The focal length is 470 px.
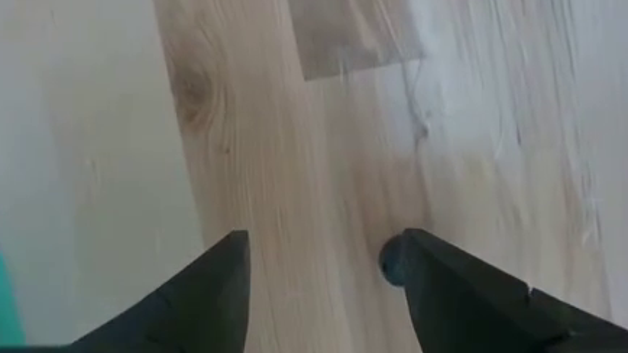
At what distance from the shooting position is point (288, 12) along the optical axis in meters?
0.151

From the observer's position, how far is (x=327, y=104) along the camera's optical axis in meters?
0.155

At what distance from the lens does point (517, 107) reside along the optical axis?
15.6cm

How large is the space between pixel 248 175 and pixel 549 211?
0.100 m

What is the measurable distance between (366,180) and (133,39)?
90 millimetres

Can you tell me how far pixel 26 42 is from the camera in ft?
0.493

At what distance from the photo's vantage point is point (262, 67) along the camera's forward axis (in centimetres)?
15.3

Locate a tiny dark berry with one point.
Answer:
[392, 258]

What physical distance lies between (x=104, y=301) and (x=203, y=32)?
0.324 ft

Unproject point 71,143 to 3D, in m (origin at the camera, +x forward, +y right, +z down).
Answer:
(0.154, -0.083, -0.011)

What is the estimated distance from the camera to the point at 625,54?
155 millimetres

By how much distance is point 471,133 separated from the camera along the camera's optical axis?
15.7 centimetres

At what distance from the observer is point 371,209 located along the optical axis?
0.159 metres

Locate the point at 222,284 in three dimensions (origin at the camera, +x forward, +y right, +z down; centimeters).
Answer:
(7.5, -1.5, 1.7)

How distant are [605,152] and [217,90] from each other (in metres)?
0.128
